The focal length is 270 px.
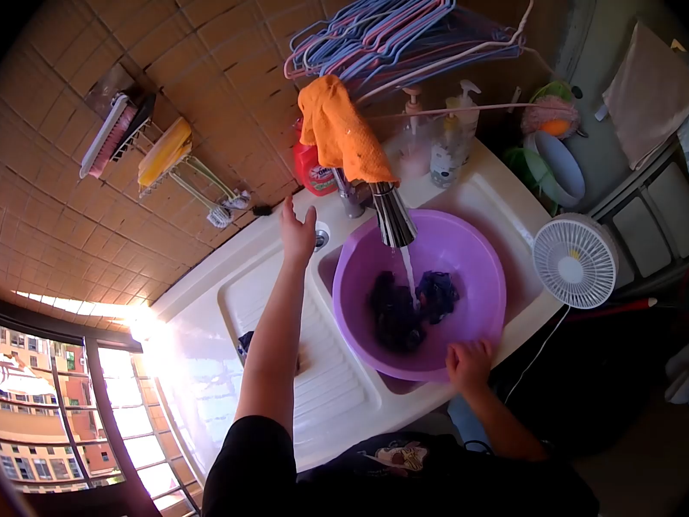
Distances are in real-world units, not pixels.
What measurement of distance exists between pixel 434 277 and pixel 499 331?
9.45 inches

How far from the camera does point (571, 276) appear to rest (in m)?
0.398

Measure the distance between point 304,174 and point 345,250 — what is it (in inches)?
7.89

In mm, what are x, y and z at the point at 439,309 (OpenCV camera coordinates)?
(264, 139, 694)

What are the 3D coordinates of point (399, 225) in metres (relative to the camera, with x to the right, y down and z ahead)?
(0.074, -0.045, 0.347)

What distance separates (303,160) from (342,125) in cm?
30.2

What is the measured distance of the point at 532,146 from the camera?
0.592 m

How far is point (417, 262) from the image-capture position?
0.761 m

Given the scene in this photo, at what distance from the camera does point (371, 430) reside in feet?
1.626

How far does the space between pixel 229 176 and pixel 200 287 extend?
34.7cm

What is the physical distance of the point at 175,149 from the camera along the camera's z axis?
0.326 metres

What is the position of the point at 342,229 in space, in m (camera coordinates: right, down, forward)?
(-0.004, -0.072, 0.669)

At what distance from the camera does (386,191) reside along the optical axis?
0.309m

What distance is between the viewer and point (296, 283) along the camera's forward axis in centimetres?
46.1

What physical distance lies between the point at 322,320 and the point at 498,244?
0.497m

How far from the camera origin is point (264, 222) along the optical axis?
681 millimetres

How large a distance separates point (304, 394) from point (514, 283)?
24.08 inches

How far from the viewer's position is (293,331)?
16.79 inches
